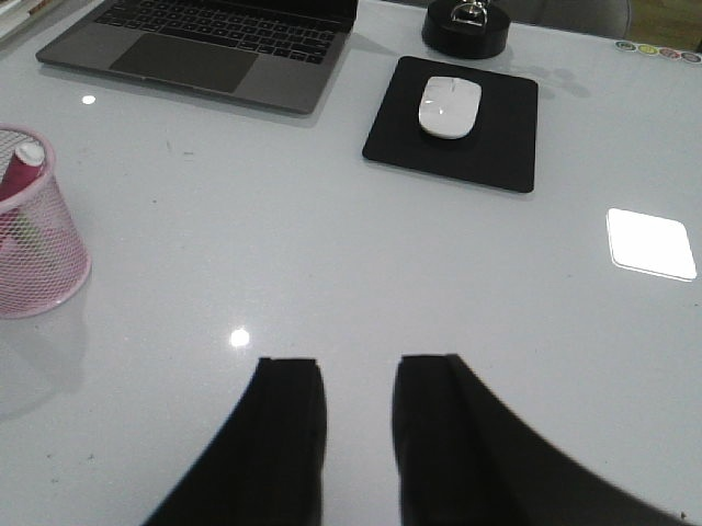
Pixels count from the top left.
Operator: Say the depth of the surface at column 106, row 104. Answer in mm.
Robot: I'd say 542 millimeters.
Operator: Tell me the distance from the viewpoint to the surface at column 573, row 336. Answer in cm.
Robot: Close to 39.4 centimeters.
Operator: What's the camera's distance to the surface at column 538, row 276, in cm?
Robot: I'd say 43.1 centimeters.
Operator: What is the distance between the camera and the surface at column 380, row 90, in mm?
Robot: It's 600 millimeters away.
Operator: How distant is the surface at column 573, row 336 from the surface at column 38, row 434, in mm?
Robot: I'd say 355 millimeters.
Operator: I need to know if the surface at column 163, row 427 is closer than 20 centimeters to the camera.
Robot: No
